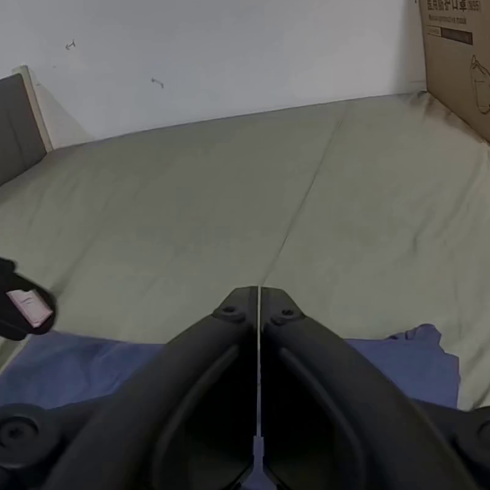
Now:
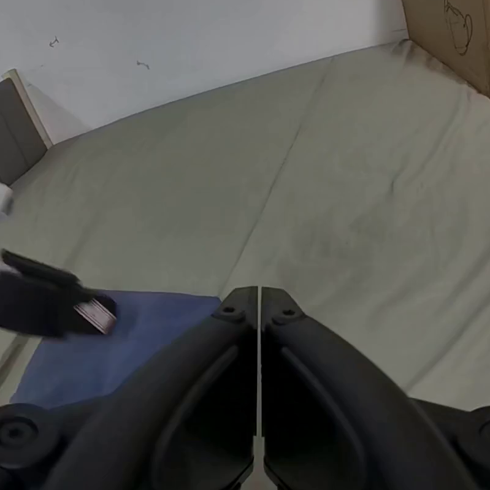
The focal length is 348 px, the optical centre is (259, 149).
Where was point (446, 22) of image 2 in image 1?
[470, 80]
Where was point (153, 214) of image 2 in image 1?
[160, 240]
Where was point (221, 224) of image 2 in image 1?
[235, 260]
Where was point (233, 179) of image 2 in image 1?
[248, 215]
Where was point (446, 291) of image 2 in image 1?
[470, 351]
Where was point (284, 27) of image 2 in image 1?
[305, 64]
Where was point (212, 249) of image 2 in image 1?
[225, 286]
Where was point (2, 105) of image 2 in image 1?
[8, 100]
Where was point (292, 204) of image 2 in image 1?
[312, 249]
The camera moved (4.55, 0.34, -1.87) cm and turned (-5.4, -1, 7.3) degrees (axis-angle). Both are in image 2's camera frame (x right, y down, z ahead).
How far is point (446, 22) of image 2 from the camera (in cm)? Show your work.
In image 1: (470, 80)
Lens distortion: too large to triangulate
Estimated depth ≈ 69.2 cm
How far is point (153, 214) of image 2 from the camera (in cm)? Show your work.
In image 1: (160, 240)
Lens distortion: too large to triangulate
Estimated depth ≈ 56.1 cm
